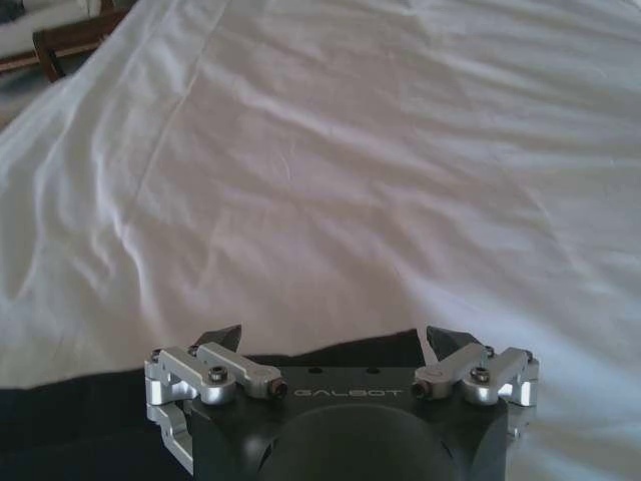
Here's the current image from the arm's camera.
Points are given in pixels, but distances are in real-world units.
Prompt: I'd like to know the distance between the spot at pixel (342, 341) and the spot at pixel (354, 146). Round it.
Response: 24 cm

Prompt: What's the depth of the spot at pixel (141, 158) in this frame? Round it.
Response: 50 cm

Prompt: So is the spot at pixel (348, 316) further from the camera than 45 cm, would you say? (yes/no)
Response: no

